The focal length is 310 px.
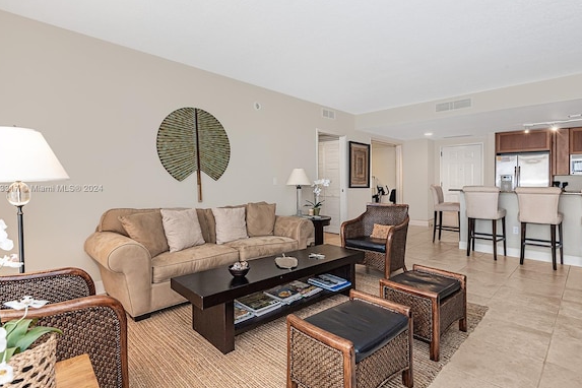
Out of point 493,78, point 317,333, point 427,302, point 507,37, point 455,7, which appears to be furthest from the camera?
point 493,78

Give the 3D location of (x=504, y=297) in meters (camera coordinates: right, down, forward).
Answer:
(2.12, 1.02, 3.08)

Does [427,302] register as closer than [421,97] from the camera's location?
Yes

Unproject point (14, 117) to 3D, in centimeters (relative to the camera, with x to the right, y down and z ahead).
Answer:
(-244, -68, 281)

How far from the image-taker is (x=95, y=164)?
3255 millimetres

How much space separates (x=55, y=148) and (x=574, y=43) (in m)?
5.30

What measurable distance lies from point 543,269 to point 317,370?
3917 mm

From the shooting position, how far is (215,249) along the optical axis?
3245 mm

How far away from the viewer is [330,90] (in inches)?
192

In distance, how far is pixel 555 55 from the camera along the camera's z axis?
3.45m

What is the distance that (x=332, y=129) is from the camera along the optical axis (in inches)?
238

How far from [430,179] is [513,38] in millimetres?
5262

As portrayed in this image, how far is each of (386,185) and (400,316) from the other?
7.41m

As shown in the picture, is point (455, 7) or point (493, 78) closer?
point (455, 7)

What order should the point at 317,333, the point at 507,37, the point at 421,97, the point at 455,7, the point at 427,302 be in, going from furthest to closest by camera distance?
1. the point at 421,97
2. the point at 507,37
3. the point at 455,7
4. the point at 427,302
5. the point at 317,333

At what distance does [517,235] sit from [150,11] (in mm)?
5508

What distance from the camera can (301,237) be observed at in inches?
156

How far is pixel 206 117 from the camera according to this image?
13.6ft

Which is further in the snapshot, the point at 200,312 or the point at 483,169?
the point at 483,169

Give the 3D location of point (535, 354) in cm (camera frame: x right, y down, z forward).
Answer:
(164, 107, 207)

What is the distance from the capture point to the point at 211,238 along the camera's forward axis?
3807 mm

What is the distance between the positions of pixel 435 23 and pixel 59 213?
395 cm

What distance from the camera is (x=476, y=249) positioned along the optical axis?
5.00 m
